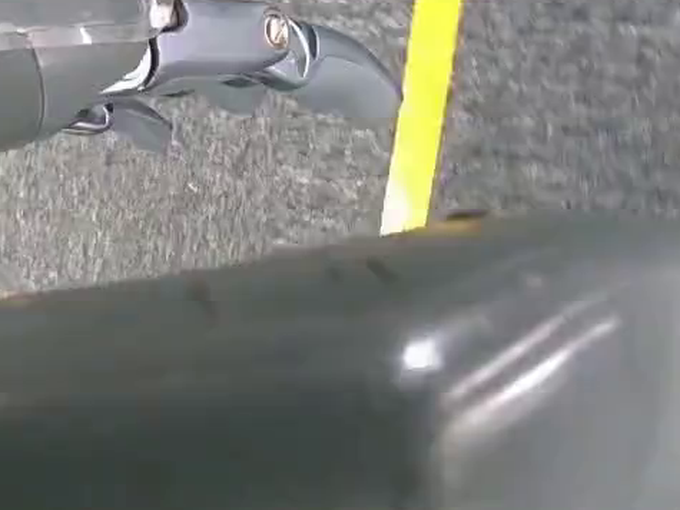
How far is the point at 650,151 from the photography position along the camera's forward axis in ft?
1.786

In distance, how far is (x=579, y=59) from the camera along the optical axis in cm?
54.8

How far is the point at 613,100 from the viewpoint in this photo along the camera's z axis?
0.545 m

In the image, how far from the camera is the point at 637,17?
0.531m

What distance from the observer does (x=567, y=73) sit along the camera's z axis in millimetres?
553

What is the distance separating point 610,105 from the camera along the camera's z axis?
0.547 m

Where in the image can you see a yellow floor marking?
(427,55)

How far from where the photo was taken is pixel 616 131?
1.803 ft
